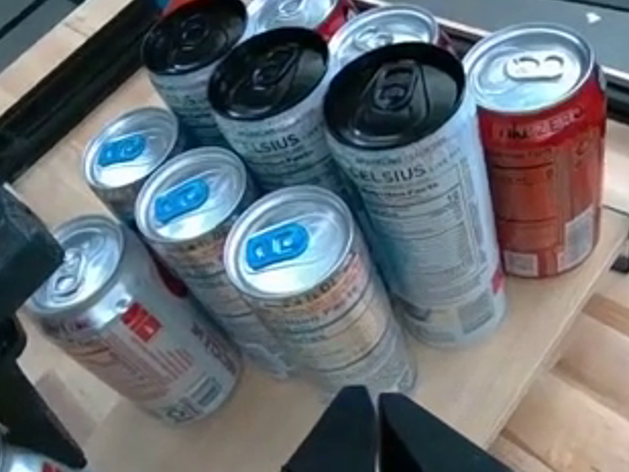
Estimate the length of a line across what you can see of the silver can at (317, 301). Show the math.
True size ≈ 4.8 cm
Opposite edges: (265, 325), (377, 275)
Size in the image = √((377 − 265)² + (325 − 275)²) = 123 px
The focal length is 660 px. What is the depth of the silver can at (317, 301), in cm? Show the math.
Depth = focal length × true size ÷ size in the image = 660 × 4.8 ÷ 123 = 25.8 cm
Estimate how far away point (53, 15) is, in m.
2.660
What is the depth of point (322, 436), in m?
0.084
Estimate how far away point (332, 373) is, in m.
0.289
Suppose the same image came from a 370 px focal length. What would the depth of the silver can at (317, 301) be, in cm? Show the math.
Depth = focal length × true size ÷ size in the image = 370 × 4.8 ÷ 123 = 14.4 cm
